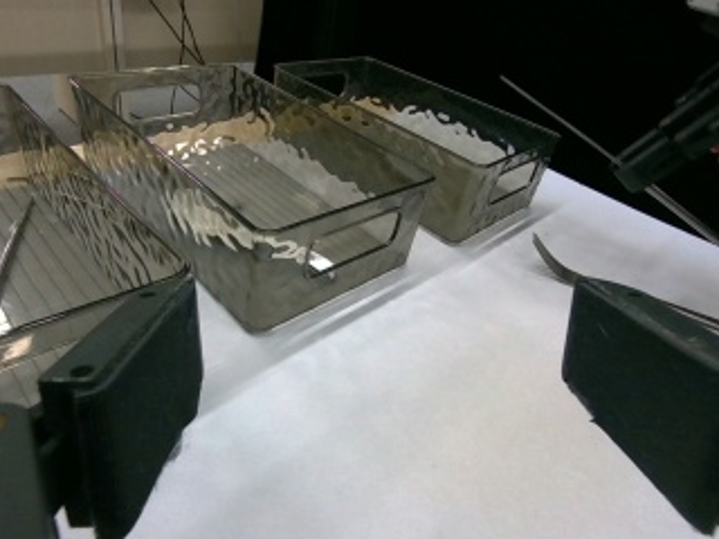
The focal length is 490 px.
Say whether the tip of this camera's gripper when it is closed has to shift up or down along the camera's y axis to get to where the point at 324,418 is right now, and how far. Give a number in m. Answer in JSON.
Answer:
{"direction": "down", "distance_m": 0.072}

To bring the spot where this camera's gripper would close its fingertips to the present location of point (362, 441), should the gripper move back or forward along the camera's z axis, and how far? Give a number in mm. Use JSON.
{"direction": "forward", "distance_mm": 140}

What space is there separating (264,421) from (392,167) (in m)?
0.211

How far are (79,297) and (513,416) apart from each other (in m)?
0.269

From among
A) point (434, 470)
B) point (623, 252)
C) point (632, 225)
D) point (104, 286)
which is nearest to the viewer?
point (434, 470)

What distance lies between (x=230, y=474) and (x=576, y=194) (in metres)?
0.499

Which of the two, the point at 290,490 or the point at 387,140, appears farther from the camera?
the point at 387,140

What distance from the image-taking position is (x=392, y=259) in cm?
36.3

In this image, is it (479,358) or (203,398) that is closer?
(203,398)

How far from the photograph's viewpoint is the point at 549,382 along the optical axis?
31.5cm

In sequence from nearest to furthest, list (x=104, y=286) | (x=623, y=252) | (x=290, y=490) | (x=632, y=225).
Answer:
1. (x=290, y=490)
2. (x=104, y=286)
3. (x=623, y=252)
4. (x=632, y=225)

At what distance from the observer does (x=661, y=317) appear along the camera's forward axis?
7.8 centimetres

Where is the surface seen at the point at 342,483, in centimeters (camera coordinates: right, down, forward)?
(-0.8, 10.3, 23.2)

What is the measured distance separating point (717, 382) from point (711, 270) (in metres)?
0.513

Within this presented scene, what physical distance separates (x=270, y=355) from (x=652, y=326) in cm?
23.6

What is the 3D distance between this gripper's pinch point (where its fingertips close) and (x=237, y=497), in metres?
0.153

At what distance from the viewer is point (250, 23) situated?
1.578 m

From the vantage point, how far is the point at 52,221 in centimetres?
34.3

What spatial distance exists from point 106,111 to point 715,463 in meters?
0.382

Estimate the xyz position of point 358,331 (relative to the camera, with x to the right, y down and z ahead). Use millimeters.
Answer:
(-1, 40, 319)

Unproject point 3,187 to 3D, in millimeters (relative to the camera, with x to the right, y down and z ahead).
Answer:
(-274, -63, 365)

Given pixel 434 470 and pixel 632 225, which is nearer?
pixel 434 470

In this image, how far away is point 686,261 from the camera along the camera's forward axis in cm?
48.7

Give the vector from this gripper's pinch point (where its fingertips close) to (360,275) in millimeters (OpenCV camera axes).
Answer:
(-6, -4, 229)

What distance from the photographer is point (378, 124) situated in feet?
1.410

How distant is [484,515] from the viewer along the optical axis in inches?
9.22

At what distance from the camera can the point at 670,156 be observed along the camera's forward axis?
351 mm
